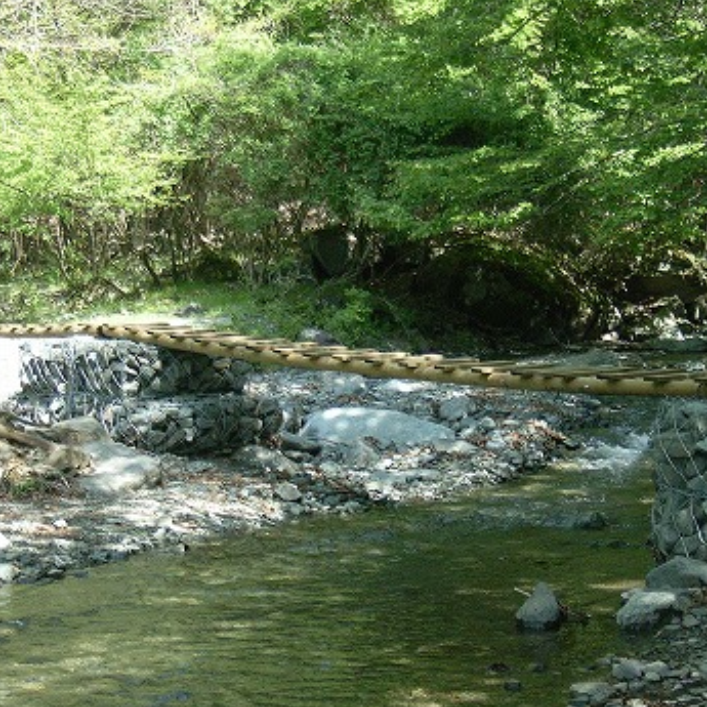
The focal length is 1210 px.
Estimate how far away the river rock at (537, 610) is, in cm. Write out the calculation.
Endpoints: (514, 614), (565, 614)
True size ~ 25.2 cm
Size in the image = 565 - 514 = 51 px
Depth = focal length * true size / size in the image = 1210 * 25.2 / 51 = 597.9 cm
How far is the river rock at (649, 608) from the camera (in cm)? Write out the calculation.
Endpoints: (616, 612), (682, 611)
True size ~ 31.6 cm
Size in the image = sqrt((682 - 616)**2 + (612 - 611)**2) = 66 px
Depth = focal length * true size / size in the image = 1210 * 31.6 / 66 = 579.3 cm
